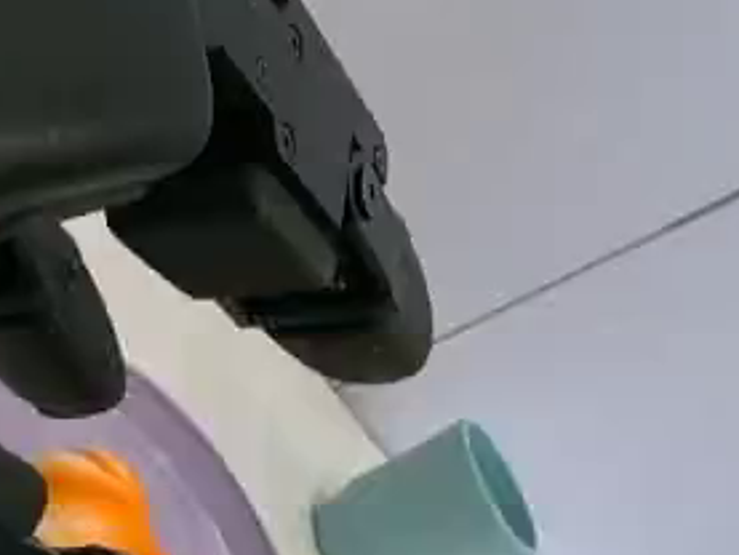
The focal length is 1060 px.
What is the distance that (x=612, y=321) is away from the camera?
671 millimetres

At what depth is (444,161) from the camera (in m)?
0.62

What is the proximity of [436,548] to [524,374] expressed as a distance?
0.19 m

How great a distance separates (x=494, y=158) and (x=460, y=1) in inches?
3.59

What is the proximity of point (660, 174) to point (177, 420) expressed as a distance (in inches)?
12.72

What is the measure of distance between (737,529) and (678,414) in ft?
0.39

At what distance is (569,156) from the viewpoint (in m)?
0.61

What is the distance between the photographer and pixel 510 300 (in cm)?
66.8

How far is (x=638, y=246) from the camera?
2.105ft

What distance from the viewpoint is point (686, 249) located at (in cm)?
64.0

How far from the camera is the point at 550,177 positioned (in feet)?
2.04

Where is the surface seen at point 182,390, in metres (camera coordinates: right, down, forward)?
(-0.094, 0.057, 0.519)

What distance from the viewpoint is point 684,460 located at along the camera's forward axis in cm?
72.7

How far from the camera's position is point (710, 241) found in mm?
635

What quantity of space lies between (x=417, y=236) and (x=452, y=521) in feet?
0.61

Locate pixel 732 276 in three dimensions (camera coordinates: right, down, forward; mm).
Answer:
(208, 2, 647)

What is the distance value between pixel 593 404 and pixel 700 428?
71mm

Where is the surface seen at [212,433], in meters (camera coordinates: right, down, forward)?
(-0.080, 0.079, 0.524)
